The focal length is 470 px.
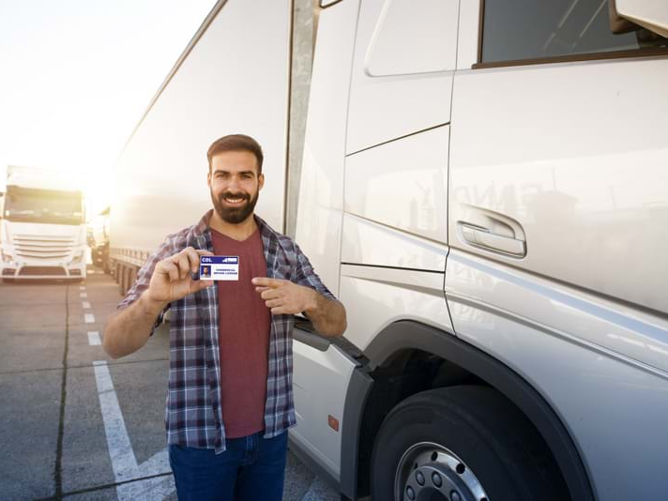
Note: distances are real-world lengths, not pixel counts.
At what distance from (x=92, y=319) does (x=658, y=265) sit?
29.3 ft

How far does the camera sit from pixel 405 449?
1.82 metres

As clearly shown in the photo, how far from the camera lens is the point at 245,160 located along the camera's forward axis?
5.45 feet

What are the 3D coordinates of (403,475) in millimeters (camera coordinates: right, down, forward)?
(277, 890, 1856)

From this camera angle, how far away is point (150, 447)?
135 inches

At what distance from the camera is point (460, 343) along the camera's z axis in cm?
164

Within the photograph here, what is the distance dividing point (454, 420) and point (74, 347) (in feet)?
20.0

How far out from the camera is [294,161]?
2.83m

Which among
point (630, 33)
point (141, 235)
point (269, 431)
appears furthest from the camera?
point (141, 235)

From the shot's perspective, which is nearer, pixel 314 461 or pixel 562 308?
pixel 562 308

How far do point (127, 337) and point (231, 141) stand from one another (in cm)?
76

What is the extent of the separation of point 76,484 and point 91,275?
62.4 ft

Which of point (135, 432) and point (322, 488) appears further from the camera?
point (135, 432)

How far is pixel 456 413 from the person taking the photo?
63.4 inches

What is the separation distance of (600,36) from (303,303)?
1.23 m

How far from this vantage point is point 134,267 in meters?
9.08

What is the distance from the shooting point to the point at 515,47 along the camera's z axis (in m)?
1.62

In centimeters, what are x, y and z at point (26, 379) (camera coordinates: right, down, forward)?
(-318, 134, 480)

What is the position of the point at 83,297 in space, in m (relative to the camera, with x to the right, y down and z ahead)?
(-6.21, 1.17, 11.47)

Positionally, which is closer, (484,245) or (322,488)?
(484,245)

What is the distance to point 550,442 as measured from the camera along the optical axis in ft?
4.56

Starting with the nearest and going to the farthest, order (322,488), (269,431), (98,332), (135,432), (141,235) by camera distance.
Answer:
(269,431) < (322,488) < (135,432) < (98,332) < (141,235)

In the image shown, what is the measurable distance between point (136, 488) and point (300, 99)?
8.47 ft
